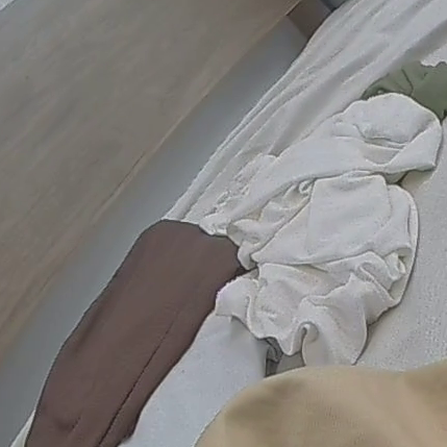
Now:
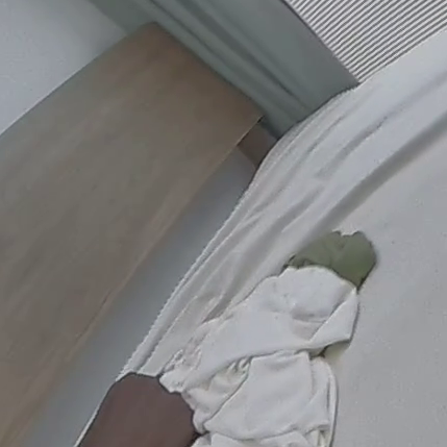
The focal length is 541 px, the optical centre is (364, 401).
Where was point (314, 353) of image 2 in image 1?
[390, 178]
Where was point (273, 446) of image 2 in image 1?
[341, 269]
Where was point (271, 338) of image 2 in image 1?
[339, 160]
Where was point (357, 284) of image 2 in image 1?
[441, 115]
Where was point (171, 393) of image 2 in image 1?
[211, 235]
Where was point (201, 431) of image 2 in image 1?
[248, 266]
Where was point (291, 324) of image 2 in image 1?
[362, 148]
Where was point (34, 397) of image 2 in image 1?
[58, 257]
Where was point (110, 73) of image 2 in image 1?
out of view
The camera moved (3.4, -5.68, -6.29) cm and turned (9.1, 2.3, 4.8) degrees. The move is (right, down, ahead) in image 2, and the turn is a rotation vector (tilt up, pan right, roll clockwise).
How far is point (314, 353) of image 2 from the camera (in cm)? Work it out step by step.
Same point in image 1: (390, 178)
Lens distortion: too large to triangulate
Estimated depth ≈ 44.9 cm
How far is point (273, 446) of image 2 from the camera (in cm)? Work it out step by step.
Same point in image 1: (341, 269)
Lens distortion: small
Corrected for the turn = (341, 269) rotated by (-9.1, -2.3, -4.8) degrees = (313, 360)
Disparity in y = 360 - 446 = -86 px
Pixels from centre = 360 - 401 = -41 px
Depth = (focal length × move down - pixels from centre × move ahead) / disparity = (541 × (-5.68) - (-41) × (-6.29)) / (-86) = (-3072.88 - 257.89) / (-86) = -3330.77 / (-86) = 38.7 cm
